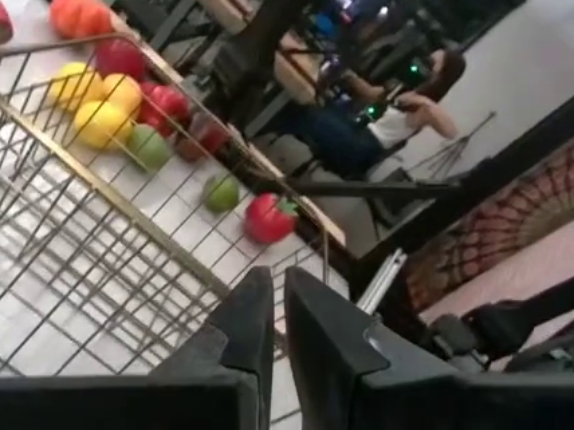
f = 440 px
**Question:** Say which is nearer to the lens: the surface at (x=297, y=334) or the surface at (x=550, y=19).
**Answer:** Pretty sure it's the surface at (x=297, y=334).

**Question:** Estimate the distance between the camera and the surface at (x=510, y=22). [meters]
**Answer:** Looks like 5.12 m.

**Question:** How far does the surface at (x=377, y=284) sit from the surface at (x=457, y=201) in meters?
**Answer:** About 0.18 m.

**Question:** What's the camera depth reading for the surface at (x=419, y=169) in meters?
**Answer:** It's roughly 5.71 m from the lens.

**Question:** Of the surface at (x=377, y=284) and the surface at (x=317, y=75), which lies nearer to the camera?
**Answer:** The surface at (x=377, y=284).

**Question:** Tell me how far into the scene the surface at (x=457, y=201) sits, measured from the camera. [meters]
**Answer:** It's about 0.70 m away.

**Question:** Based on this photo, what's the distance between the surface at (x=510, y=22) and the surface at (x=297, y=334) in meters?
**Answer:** It's about 6.01 m.

